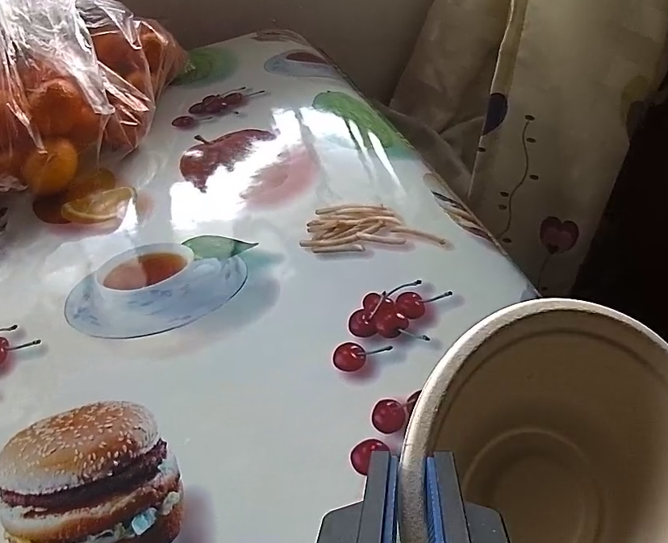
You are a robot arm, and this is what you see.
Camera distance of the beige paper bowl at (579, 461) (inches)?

Approx. 6.5 inches.

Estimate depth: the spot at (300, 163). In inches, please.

Approx. 14.3 inches.

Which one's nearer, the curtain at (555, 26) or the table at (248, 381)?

The table.

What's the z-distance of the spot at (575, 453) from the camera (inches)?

Approx. 6.5 inches.

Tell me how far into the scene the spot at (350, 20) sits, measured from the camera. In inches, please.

Approx. 23.1 inches.

